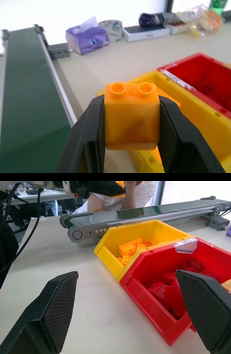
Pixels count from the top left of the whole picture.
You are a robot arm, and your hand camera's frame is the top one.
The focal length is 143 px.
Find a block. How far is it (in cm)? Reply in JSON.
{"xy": [131, 116], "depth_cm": 8.1}
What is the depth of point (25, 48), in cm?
36.8
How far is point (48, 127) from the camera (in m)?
0.17
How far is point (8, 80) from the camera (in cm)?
25.7
